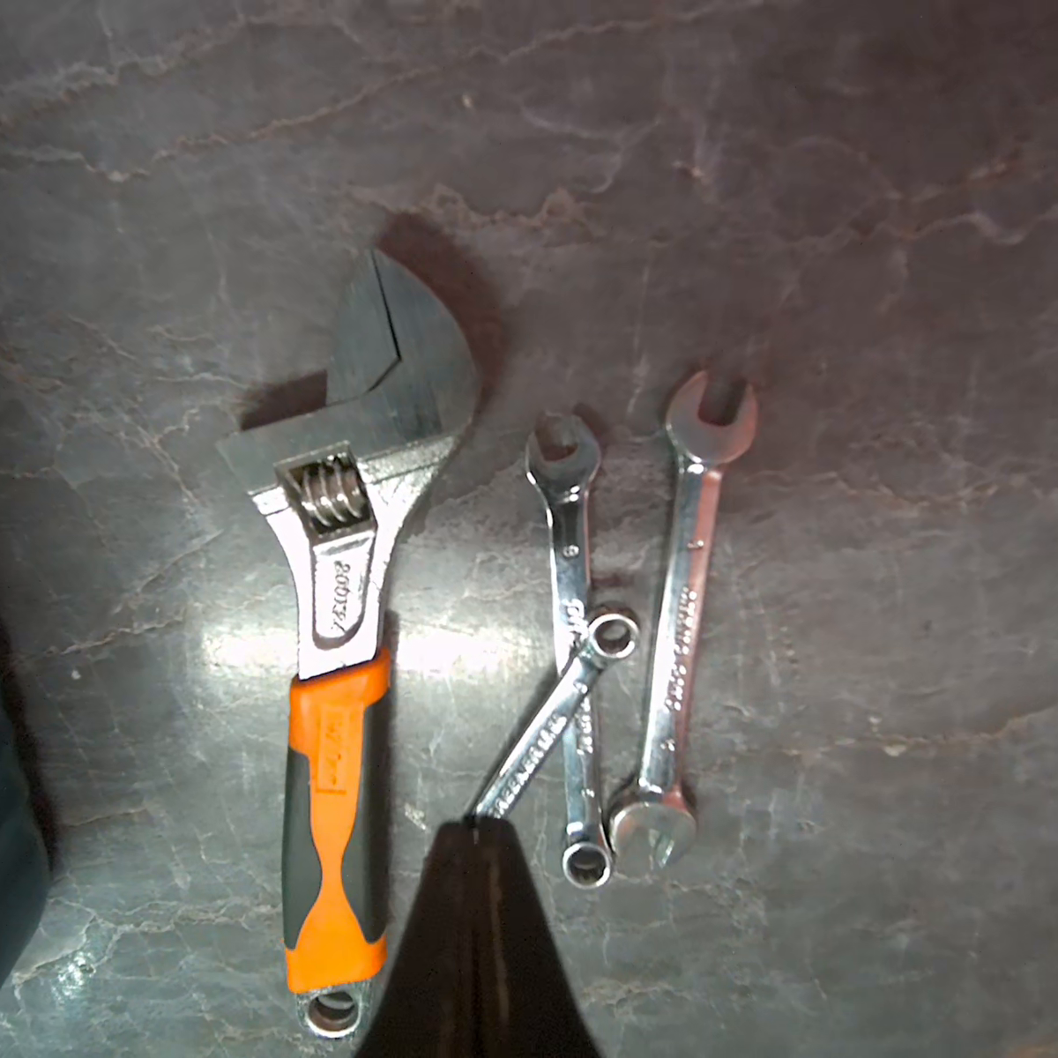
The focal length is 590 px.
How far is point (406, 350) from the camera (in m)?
0.119
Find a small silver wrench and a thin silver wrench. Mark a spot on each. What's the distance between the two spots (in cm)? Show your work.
Small silver wrench: pixel (654, 824), depth ~ 15.9 cm
Thin silver wrench: pixel (614, 633), depth ~ 14.9 cm
Gap across the image ~ 5.2 cm
Depth gap = 15.9 - 14.9 = 1.0 cm
Distance = sqrt(gap across the image**2 + depth gap**2) = sqrt(5.2**2 + 1.0**2) = 5.3 cm
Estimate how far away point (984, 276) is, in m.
0.125
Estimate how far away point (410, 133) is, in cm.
12.0
